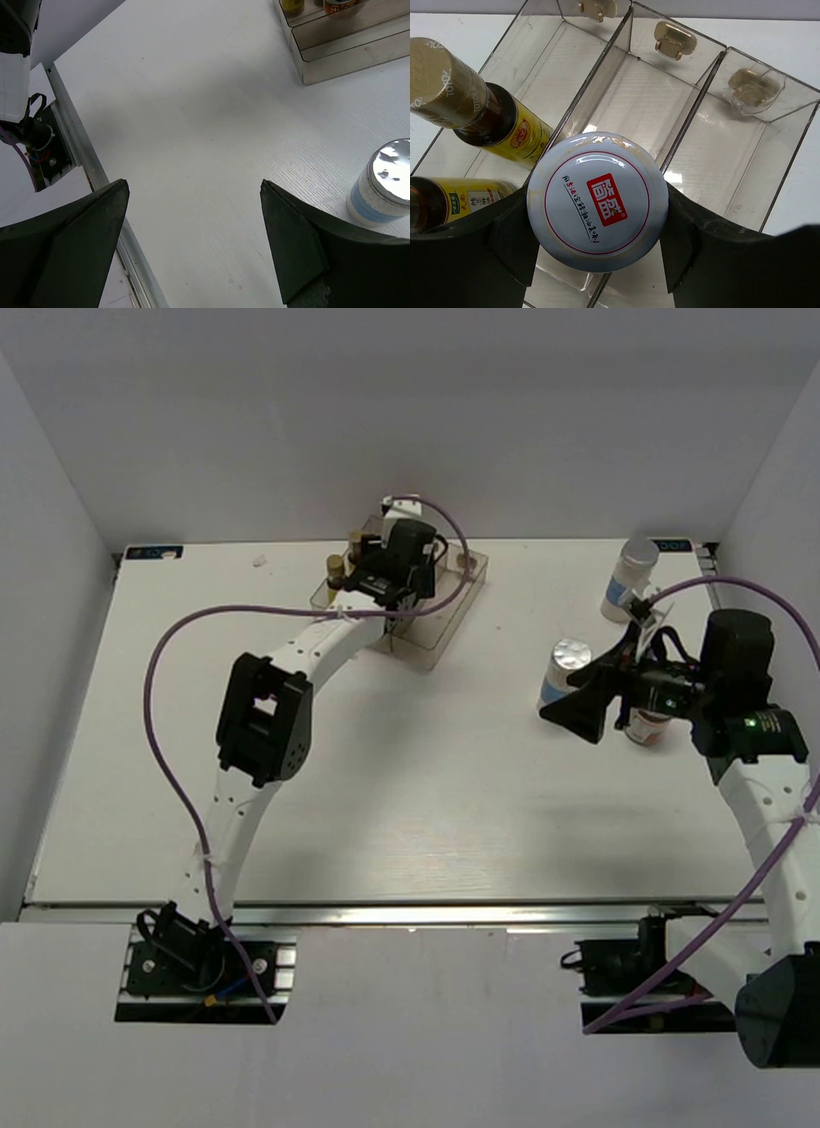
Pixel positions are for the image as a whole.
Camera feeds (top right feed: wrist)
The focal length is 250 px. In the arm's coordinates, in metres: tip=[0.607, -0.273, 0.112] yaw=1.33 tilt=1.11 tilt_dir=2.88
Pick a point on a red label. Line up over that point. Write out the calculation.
Red label: at (597, 202)
Spot straight below the gripper: (601, 184)
Offset right in the image ≈ -0.001 m
Offset up in the image ≈ -0.012 m
Image right, in the arm's axes = (cos(yaw), sin(yaw)) = (cos(1.33), sin(1.33)) = (0.238, 0.971)
Image up, in the arm's axes = (-sin(yaw), cos(yaw)) = (-0.971, 0.238)
Move = offset right × image right + offset up × image up = -0.001 × (0.238, 0.971) + (-0.012) × (-0.971, 0.238) = (0.011, -0.004) m
Target = tip + move = (0.607, -0.273) + (0.011, -0.004) = (0.618, -0.277) m
Distance to move = √(0.011² + (-0.004)²) = 0.012 m
Already lined up (within 0.02 m)? 0.012 < 0.02, so yes
